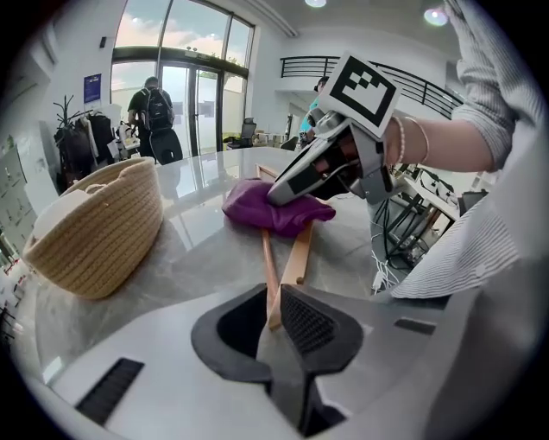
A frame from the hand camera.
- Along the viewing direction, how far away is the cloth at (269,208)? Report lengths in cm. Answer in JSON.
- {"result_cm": 17.4}
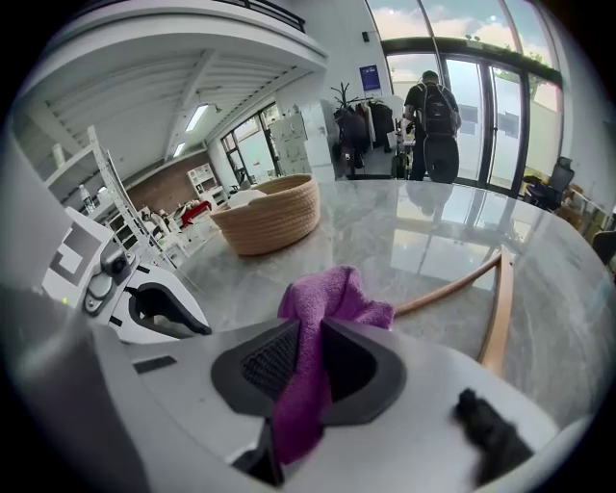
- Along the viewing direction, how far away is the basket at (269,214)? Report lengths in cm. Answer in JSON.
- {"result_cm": 20.9}
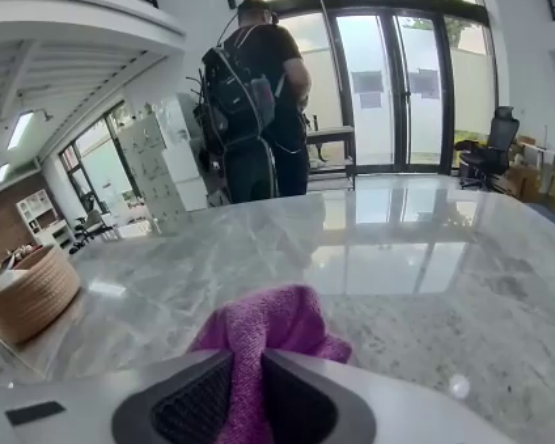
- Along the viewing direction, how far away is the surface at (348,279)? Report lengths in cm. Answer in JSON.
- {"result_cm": 20.5}
